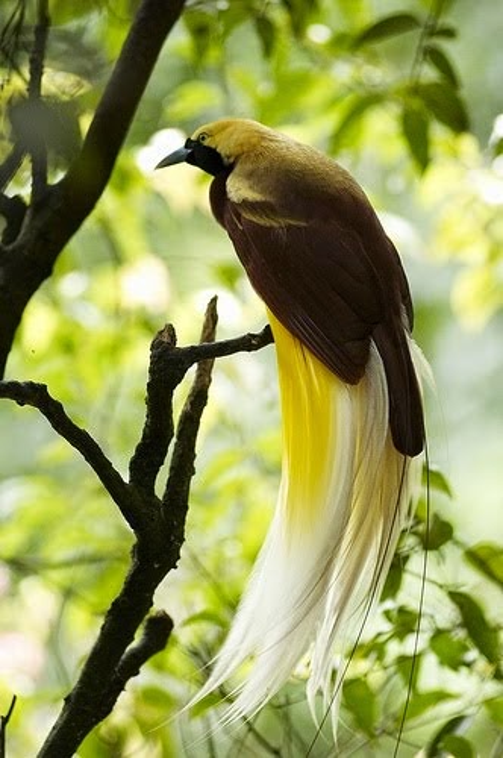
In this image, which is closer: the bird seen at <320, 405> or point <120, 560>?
the bird seen at <320, 405>
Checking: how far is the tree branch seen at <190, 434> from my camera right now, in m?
about 1.552 metres
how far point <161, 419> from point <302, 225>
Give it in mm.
about 240 millimetres
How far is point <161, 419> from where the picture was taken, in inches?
about 58.7 inches
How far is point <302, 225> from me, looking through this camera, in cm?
about 164.9 centimetres
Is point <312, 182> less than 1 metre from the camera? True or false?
false
